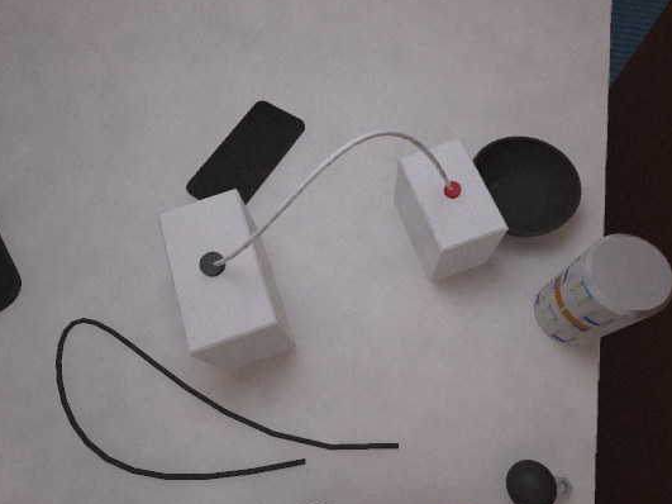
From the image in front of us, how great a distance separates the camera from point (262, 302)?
36.5 centimetres

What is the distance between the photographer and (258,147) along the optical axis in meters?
0.532

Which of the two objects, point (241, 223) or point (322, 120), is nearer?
point (241, 223)

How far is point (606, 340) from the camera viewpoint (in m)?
1.108

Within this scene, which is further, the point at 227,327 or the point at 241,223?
the point at 241,223

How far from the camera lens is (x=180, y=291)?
0.373 metres

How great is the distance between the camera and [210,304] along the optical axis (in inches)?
14.47

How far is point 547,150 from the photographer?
47.4cm

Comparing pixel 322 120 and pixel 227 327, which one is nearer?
pixel 227 327

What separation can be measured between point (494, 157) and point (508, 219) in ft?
0.224

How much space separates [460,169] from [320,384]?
0.237 m

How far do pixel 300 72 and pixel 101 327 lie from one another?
366mm

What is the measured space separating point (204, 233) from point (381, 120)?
26.3cm

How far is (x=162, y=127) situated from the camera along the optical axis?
22.09 inches

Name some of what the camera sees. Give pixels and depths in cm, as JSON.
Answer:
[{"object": "can", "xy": [605, 290], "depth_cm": 33.1}, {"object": "phone", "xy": [248, 153], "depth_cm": 53.0}]

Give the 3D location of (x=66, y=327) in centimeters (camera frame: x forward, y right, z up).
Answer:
(47.3, -26.6, -7.5)

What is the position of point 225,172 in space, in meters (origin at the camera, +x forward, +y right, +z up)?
(0.522, -0.122, 0.088)

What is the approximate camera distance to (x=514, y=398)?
1.385 feet
